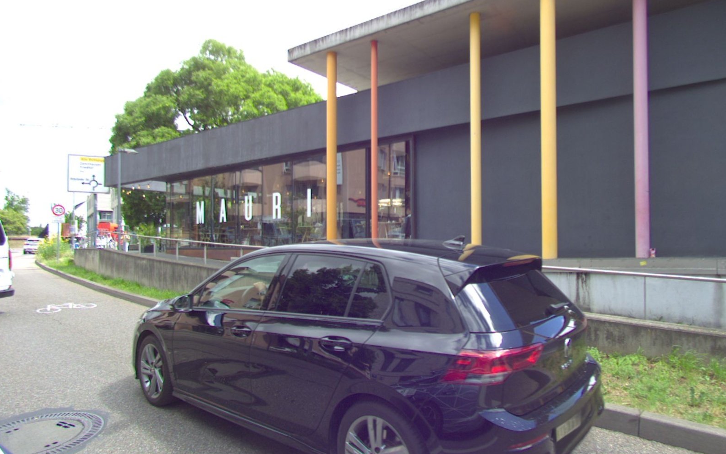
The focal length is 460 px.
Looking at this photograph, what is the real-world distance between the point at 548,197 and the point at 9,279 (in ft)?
34.8

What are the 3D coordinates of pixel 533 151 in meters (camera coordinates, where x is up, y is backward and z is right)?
(1.61, -10.04, 3.75)

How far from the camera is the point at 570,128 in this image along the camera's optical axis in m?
9.57

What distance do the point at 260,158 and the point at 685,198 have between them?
11.7m

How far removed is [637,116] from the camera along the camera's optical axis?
8893 millimetres

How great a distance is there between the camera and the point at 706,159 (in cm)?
810

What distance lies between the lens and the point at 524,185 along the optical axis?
10.2 metres

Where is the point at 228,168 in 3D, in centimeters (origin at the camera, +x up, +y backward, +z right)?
(207, -1677, -488)

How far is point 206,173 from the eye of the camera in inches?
703

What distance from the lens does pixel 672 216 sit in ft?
27.5

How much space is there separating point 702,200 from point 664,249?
104 centimetres

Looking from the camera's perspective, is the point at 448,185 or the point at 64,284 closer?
the point at 448,185

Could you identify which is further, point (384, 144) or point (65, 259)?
point (65, 259)

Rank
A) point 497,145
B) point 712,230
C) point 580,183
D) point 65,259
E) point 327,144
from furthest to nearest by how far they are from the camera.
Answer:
point 65,259, point 327,144, point 497,145, point 580,183, point 712,230

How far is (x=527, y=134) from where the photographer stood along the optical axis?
10.2 meters

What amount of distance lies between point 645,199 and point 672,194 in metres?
0.69

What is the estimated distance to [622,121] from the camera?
352 inches

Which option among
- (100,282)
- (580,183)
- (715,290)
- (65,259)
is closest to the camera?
(715,290)

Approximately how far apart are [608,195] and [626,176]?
469 millimetres

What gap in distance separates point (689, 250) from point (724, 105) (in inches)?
99.8

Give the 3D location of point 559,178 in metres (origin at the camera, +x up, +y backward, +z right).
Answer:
(0.90, -8.80, 3.80)

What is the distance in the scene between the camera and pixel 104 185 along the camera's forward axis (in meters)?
22.7

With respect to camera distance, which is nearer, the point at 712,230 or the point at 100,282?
the point at 712,230
